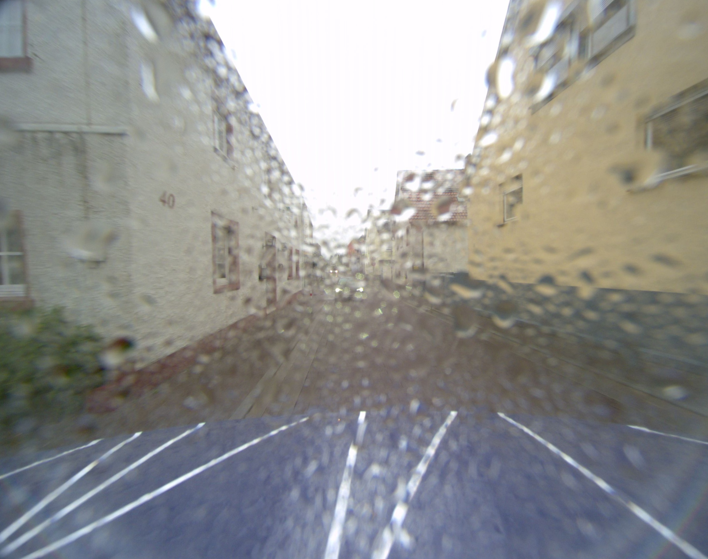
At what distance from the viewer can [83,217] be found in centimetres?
316

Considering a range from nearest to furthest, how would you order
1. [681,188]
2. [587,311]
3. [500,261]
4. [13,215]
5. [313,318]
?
1. [13,215]
2. [681,188]
3. [587,311]
4. [500,261]
5. [313,318]

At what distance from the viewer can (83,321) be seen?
3267 millimetres

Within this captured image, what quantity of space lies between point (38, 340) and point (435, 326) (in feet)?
26.9

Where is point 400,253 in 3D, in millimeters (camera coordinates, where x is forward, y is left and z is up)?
(22860, -4024, 2240)

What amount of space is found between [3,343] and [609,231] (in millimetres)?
8418

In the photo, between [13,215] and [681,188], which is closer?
[13,215]

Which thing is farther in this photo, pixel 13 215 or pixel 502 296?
pixel 502 296

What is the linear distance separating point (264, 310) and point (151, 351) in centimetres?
508

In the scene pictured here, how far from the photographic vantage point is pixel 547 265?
5967 millimetres

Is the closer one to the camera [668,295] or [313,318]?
[668,295]

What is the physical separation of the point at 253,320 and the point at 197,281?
9.77 ft

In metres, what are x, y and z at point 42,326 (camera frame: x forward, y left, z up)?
(3.22, 3.56, -0.54)

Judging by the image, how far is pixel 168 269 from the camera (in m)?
4.06

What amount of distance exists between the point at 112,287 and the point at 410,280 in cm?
1762

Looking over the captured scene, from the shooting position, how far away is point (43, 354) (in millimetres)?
2910

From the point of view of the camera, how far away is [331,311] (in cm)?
1226

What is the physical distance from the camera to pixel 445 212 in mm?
18831

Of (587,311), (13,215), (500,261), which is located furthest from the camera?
(500,261)

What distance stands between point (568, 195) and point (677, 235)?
200 cm

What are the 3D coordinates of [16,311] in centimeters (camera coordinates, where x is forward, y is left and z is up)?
(323, 385, -37)

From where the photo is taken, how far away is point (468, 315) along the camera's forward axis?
383 inches

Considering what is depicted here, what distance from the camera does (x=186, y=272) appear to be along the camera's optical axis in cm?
452
